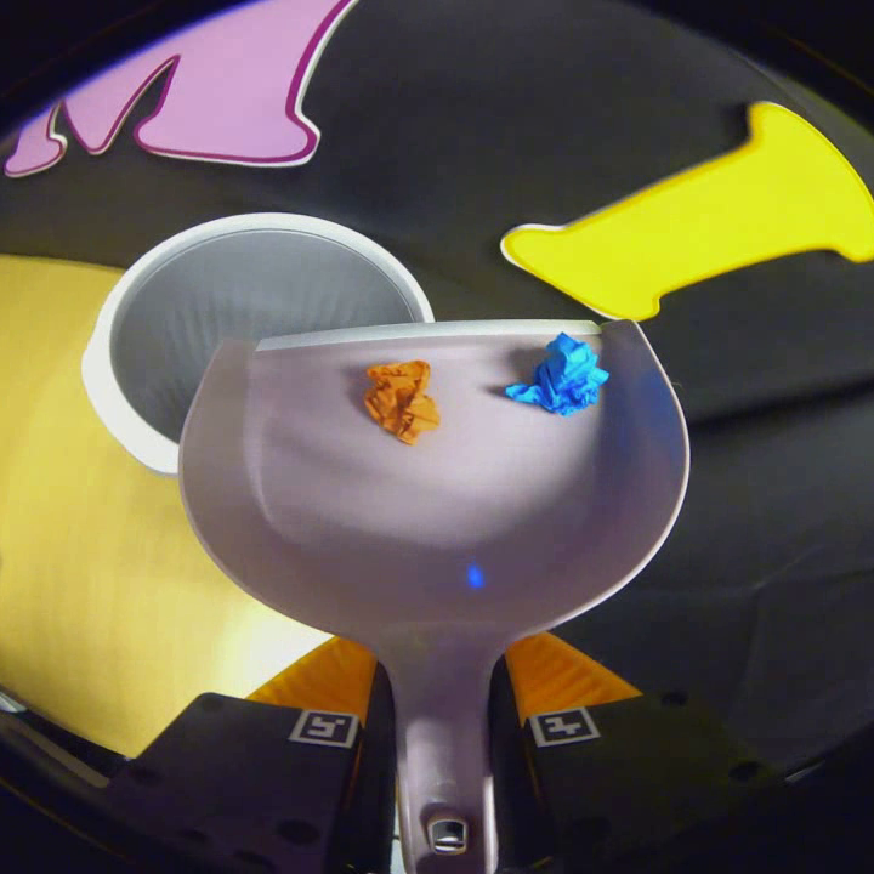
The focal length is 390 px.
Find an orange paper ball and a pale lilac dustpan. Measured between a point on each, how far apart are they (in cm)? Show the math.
Orange paper ball: pixel (401, 398), depth: about 16.6 cm
Pale lilac dustpan: pixel (437, 510), depth: about 16.2 cm
Gap across the image: about 5.6 cm
Depth gap = 16.6 - 16.2 = 0.4 cm
Distance = sqrt(gap across the image^2 + depth gap^2) = sqrt(5.6^2 + 0.4^2) = 5.6 cm
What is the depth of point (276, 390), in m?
0.17
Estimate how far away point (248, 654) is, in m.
0.33
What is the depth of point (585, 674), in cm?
8.7
